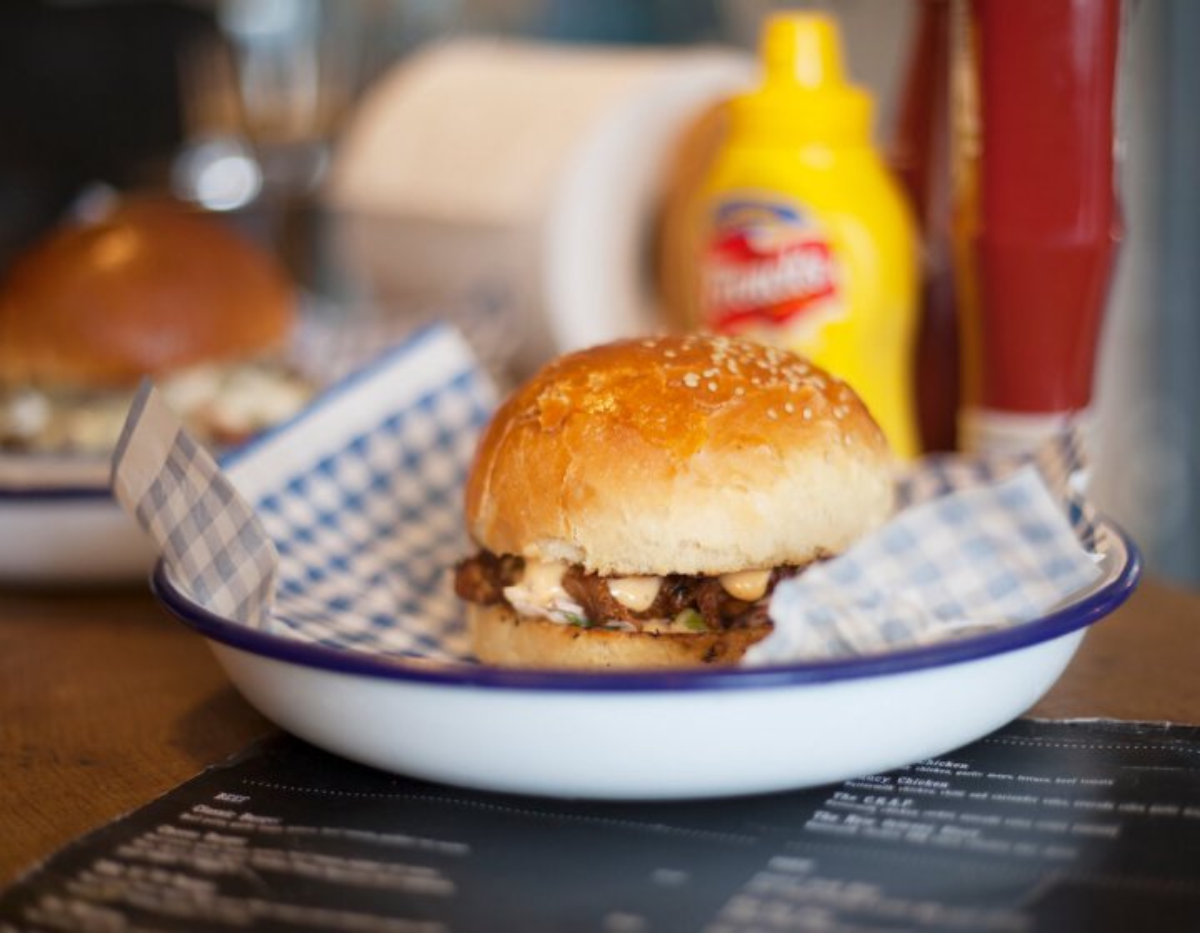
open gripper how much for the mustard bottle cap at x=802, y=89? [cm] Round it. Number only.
4

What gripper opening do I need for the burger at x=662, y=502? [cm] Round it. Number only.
12

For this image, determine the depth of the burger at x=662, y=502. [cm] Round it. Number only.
60

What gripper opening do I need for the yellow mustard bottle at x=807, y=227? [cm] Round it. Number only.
8

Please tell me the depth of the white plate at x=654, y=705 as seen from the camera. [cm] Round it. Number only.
52

